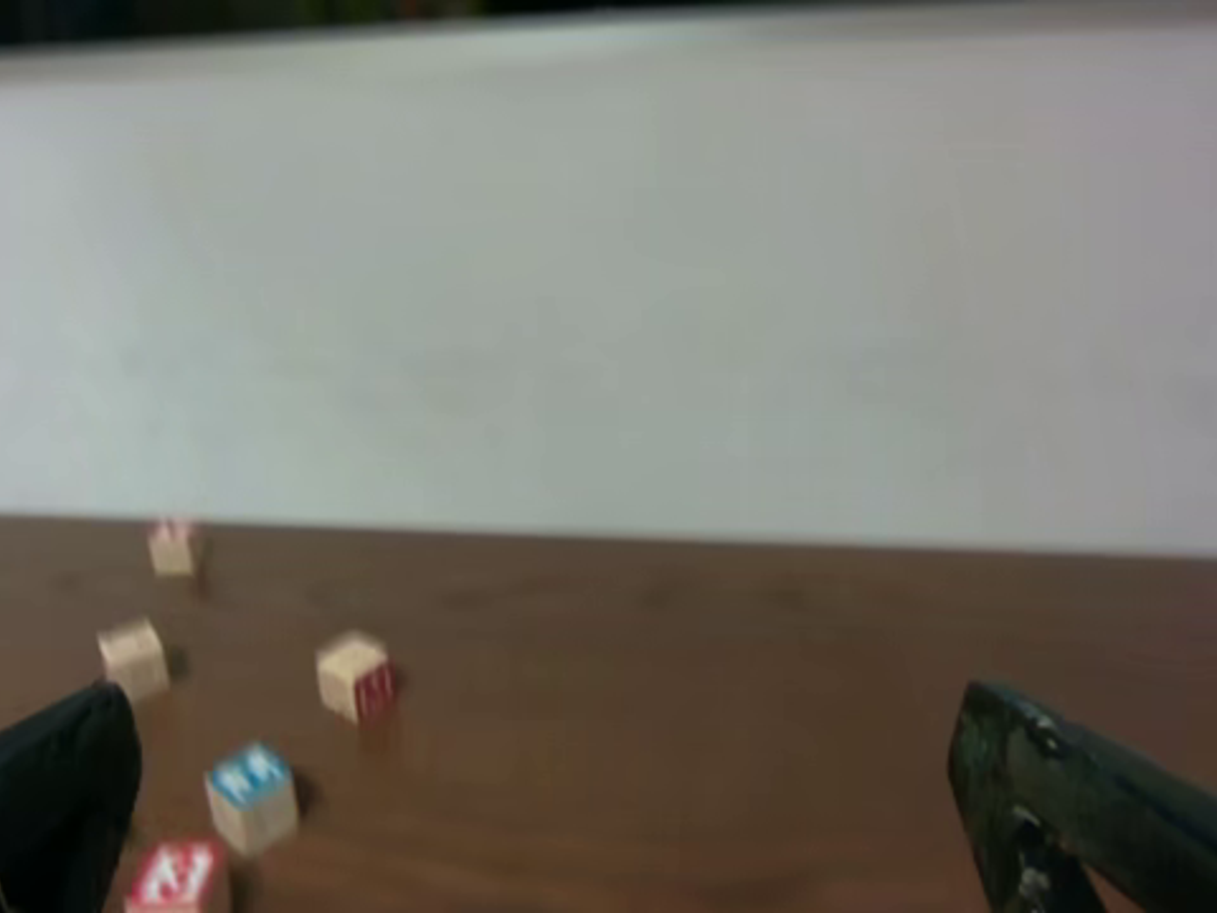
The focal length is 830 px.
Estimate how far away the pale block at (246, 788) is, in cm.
38.0
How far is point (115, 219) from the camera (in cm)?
60.8
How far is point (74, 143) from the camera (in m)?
0.592
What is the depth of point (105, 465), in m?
0.688
